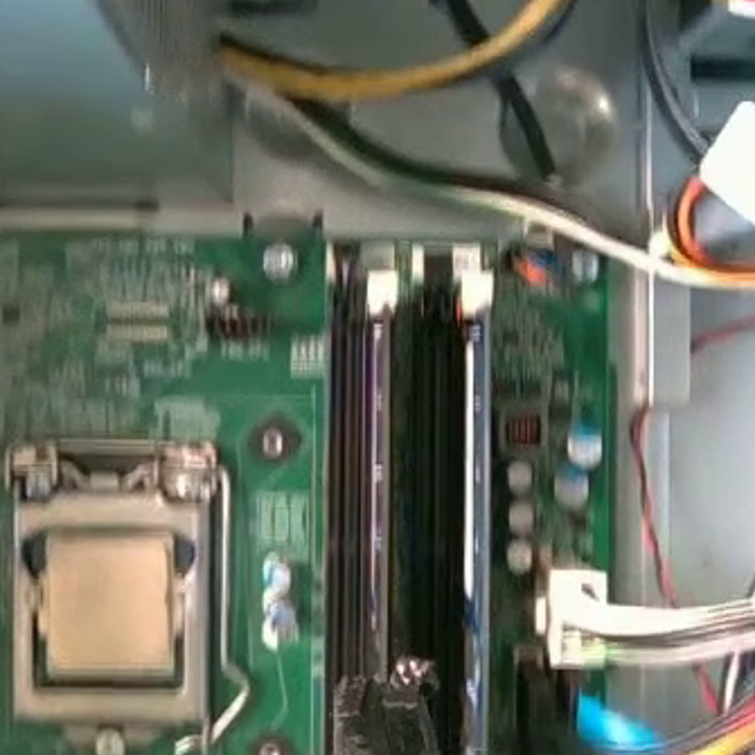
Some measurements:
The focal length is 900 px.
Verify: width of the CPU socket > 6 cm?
No.
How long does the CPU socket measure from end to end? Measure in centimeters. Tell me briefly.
Measured along its longest side, the CPU socket is about 6.7 cm.
